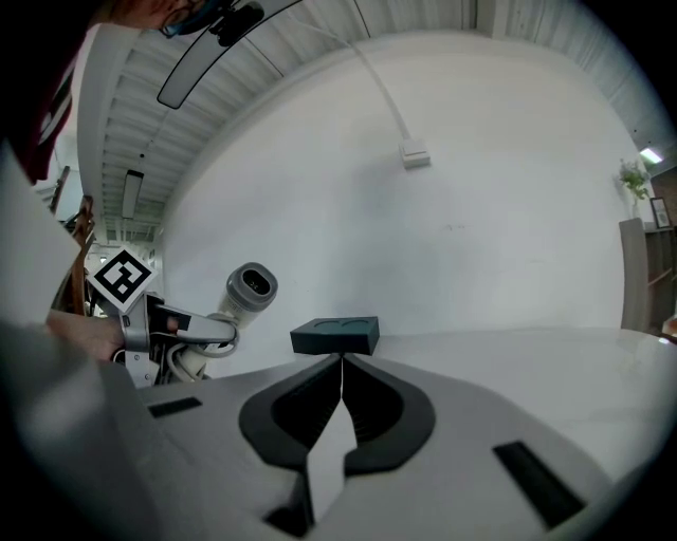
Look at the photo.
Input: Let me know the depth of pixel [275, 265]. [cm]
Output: 66.0 cm
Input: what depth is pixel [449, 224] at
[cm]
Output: 41.3 cm
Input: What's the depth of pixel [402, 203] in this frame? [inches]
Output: 18.3 in
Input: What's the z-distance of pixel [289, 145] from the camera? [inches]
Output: 25.4 in
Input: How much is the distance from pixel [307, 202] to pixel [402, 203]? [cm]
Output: 35.8 cm
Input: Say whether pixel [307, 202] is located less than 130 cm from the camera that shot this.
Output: yes
